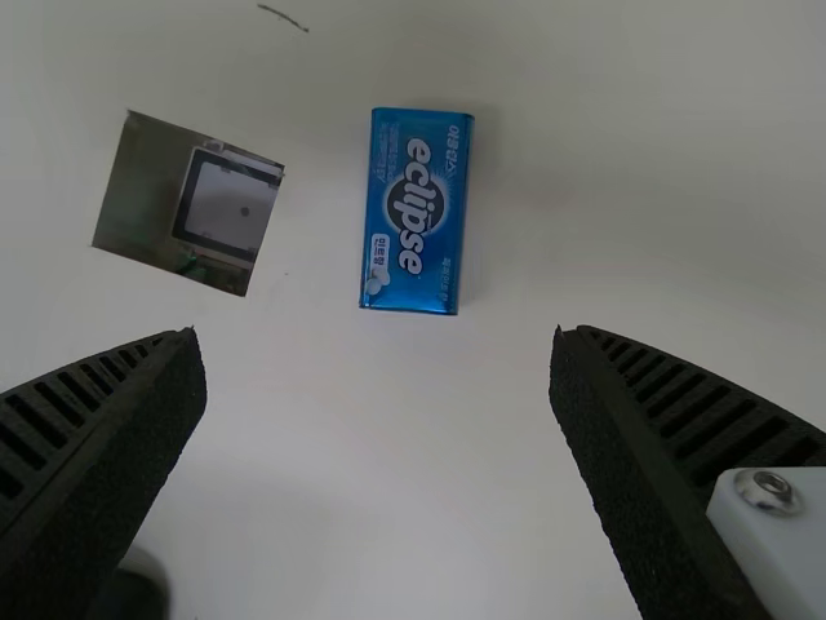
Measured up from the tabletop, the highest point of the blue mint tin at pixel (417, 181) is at 3 cm.
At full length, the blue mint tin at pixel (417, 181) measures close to 7 cm.
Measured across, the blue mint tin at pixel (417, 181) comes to 4 cm.
